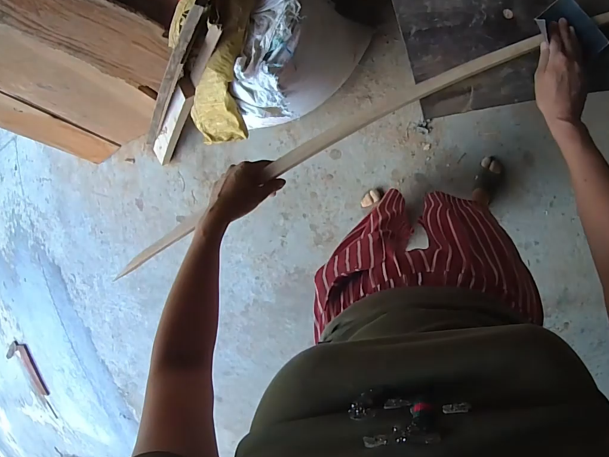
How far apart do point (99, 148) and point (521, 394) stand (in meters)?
1.745

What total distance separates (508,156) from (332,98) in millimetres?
646

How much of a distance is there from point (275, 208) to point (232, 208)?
2.830 feet

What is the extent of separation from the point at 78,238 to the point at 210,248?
1.646 meters

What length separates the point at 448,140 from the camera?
1154mm

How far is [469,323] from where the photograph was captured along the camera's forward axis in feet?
1.008

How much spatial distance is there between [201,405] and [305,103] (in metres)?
0.873

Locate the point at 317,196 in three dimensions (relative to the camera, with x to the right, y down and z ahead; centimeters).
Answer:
(4.8, -11.3, 132.5)

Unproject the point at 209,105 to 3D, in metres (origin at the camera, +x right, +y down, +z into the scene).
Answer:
(-0.255, -0.313, 0.896)

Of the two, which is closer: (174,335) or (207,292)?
(174,335)

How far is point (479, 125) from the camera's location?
1.102 m

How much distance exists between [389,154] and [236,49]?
647mm

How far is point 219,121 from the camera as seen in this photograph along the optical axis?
948 millimetres

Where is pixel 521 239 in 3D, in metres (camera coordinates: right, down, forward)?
(0.765, 0.037, 1.140)

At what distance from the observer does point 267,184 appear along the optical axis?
0.548 metres

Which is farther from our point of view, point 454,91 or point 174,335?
point 454,91

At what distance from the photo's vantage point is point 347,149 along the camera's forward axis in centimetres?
125.5

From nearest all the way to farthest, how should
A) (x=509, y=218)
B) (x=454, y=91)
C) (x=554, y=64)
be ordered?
(x=554, y=64), (x=454, y=91), (x=509, y=218)

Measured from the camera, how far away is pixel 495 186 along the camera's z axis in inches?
44.01

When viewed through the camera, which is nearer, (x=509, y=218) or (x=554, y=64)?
(x=554, y=64)

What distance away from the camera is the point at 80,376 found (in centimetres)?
193.1

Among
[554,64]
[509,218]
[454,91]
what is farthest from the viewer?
[509,218]

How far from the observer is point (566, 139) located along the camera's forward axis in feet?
1.105
